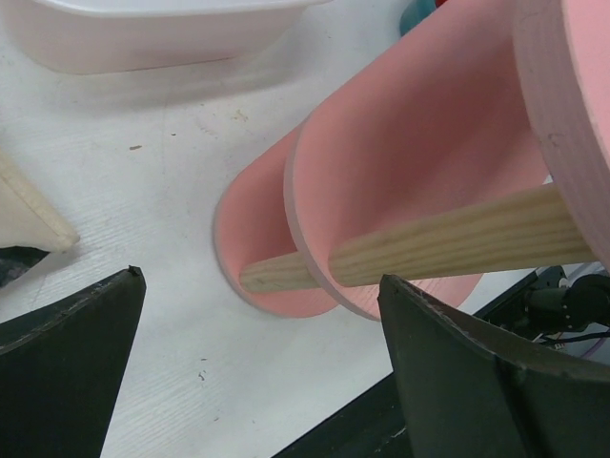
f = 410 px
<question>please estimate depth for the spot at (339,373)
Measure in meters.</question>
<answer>0.473</answer>
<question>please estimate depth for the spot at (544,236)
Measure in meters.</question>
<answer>0.160</answer>
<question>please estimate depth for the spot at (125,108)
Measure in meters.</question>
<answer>0.411</answer>
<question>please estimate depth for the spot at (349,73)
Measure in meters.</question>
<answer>0.562</answer>
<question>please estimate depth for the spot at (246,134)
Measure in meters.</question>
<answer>0.473</answer>
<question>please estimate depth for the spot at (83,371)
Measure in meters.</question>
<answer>0.100</answer>
